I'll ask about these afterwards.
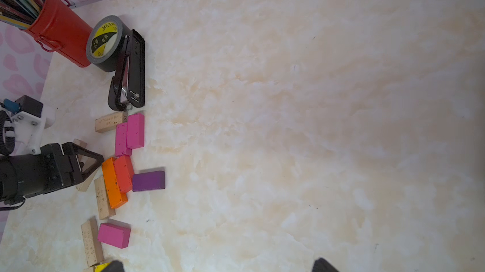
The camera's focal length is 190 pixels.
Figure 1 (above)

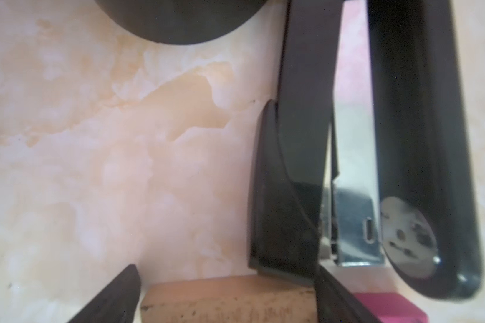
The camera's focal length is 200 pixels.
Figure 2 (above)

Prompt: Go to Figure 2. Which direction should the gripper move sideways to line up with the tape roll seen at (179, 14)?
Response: left

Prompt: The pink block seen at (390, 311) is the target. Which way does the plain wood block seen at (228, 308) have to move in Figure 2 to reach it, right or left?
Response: right

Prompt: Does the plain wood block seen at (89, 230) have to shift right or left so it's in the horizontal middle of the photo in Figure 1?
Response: right

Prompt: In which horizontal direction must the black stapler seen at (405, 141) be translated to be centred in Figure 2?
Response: left

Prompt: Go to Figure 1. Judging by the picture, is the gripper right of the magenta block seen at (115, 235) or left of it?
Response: right

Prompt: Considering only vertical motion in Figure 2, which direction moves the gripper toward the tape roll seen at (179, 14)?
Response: up

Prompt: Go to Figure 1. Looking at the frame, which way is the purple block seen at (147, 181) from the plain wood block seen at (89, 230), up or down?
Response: up

